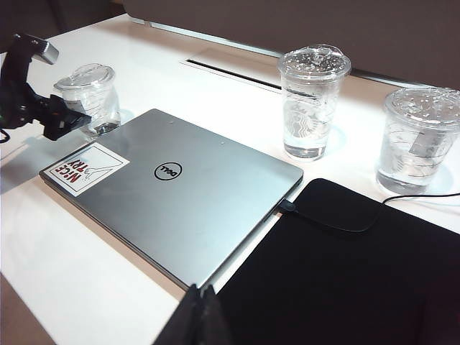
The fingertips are 228 mm off the tabletop.
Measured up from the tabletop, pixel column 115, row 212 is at 16 mm.
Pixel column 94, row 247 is 0 mm above the tabletop.
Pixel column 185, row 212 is 18 mm above the tabletop.
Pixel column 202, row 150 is 20 mm above the tabletop.
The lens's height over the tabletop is 318 mm.
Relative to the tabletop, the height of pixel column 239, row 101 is 0 mm.
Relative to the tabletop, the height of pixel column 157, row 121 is 19 mm.
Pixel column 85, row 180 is 17 mm above the tabletop.
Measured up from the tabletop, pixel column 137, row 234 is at 16 mm.
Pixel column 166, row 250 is 17 mm above the tabletop.
